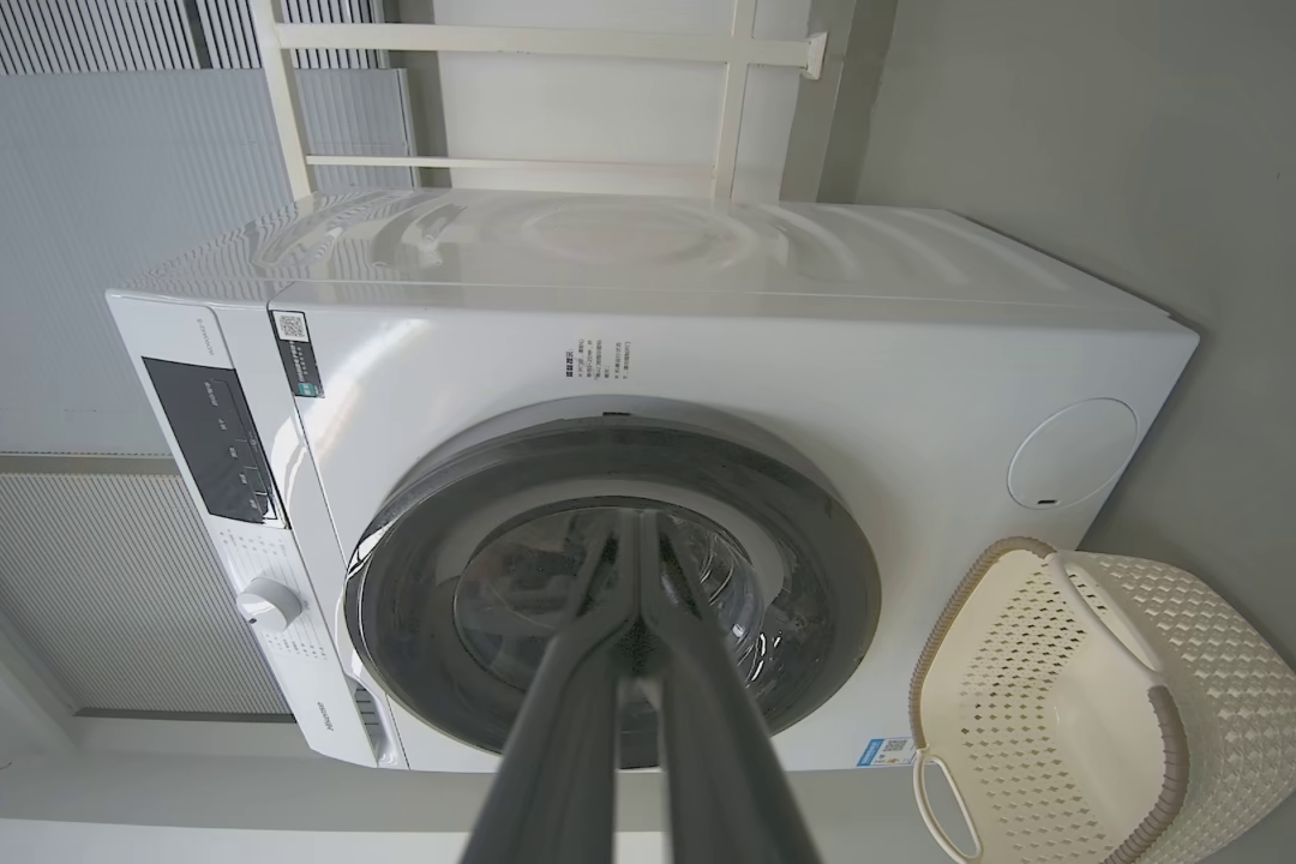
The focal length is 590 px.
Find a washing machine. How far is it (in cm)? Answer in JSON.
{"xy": [459, 370], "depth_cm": 42.0}
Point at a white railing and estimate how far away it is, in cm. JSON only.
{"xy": [736, 49], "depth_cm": 95.3}
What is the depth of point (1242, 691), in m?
0.323
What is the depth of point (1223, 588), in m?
0.407
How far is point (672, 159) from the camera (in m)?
1.083
